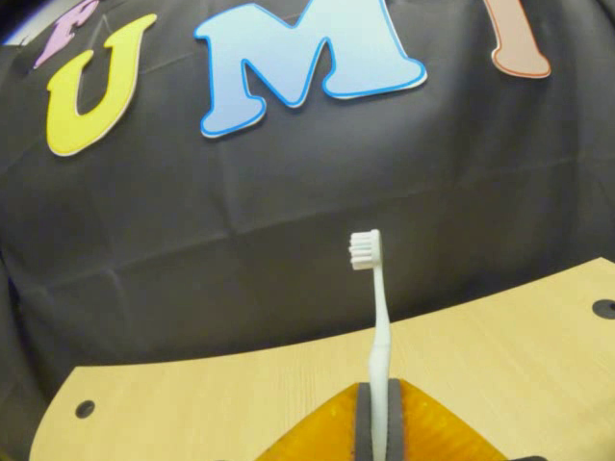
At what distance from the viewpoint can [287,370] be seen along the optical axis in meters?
0.426

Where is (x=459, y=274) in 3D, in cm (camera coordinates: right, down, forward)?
(29.6, 9.6, 54.4)

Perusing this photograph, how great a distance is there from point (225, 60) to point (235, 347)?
648mm

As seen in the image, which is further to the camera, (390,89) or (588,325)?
(390,89)

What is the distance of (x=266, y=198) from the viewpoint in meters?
0.538

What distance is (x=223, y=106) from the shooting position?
511 millimetres

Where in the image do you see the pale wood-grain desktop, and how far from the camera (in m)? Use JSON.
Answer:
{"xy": [530, 376], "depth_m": 0.262}

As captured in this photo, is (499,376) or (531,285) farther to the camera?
(531,285)

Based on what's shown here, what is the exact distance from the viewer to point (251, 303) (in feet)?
1.891

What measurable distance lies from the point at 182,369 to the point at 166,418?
0.437ft

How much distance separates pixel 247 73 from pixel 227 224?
318mm

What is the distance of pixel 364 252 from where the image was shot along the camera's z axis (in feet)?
0.511

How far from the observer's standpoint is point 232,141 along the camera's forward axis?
1.716 feet

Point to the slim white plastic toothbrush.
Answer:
(378, 328)

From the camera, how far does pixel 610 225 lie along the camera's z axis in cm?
49.2

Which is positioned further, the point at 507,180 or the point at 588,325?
the point at 507,180

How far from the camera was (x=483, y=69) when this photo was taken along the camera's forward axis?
18.07 inches

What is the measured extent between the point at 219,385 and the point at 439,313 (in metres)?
0.387

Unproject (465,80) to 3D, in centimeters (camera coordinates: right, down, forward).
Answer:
(27.6, -33.8, 46.8)
